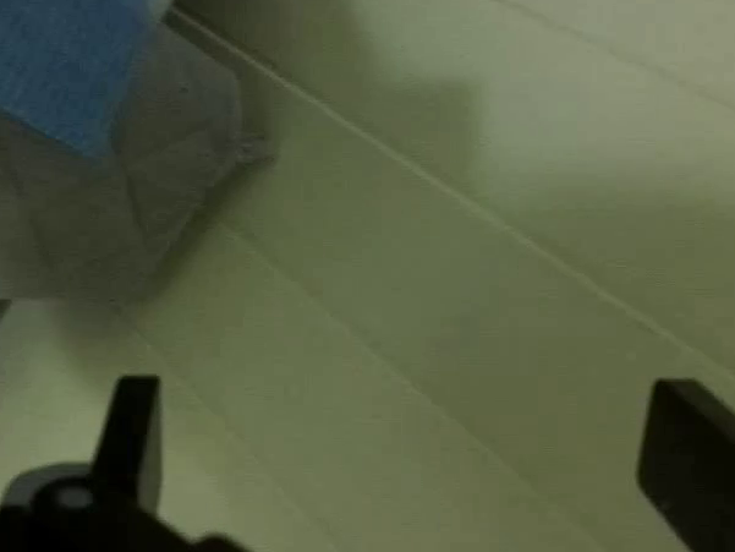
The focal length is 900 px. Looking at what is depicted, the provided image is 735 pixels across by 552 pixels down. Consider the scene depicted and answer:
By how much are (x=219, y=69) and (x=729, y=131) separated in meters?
0.232

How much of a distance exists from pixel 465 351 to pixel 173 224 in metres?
0.168

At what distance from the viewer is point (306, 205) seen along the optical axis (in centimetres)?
48.3

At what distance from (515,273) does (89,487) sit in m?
0.323

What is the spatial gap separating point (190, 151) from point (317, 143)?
0.074m

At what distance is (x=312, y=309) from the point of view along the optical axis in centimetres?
46.6

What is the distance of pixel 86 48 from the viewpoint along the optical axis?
0.371 m

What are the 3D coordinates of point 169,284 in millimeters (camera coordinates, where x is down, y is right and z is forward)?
(5, -117, 520)

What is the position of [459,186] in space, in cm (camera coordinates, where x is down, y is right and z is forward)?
(-4.2, 4.2, 44.0)

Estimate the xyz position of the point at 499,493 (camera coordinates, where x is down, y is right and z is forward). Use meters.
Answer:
(0.095, 0.056, 0.398)

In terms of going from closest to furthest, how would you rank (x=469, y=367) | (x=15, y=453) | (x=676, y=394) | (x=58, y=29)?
(x=676, y=394) < (x=58, y=29) < (x=469, y=367) < (x=15, y=453)

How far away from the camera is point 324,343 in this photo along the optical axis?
1.505ft

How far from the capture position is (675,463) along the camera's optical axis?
0.158 metres

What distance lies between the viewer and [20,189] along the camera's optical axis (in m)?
0.392

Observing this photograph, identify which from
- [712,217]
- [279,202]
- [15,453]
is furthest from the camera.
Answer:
[15,453]

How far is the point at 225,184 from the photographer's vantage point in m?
0.513

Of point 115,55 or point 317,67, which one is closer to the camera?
point 115,55

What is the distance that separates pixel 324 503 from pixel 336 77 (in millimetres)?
223

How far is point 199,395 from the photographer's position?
19.36 inches

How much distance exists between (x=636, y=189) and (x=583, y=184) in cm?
2.2

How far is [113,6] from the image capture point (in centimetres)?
37.6

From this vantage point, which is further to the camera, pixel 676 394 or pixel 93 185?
pixel 93 185

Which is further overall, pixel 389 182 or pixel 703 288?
pixel 389 182
